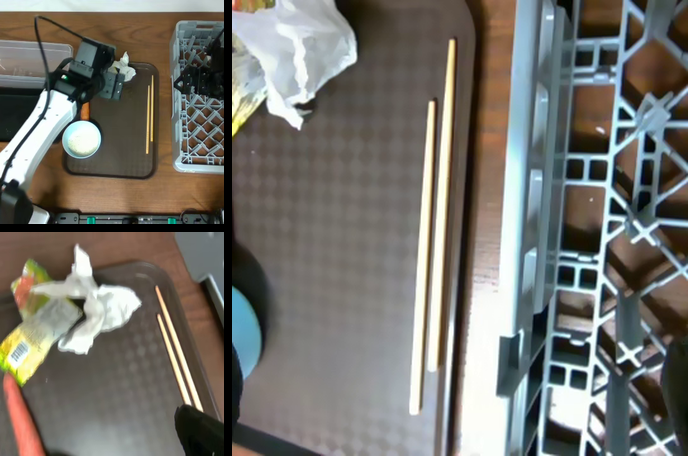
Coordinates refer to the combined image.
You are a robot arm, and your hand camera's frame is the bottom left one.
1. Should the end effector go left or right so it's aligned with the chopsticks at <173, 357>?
Right, judging by the image.
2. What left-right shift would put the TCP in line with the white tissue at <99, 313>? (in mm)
Should be 15 mm to the right.
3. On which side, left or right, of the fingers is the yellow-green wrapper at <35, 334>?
Left, no doubt.
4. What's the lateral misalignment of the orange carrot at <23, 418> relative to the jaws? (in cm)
Best guess: 7.3 cm to the left.
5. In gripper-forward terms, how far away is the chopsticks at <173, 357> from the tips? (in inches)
6.8 in along the approach axis.
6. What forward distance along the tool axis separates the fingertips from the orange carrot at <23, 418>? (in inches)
Approx. 4.1 in.
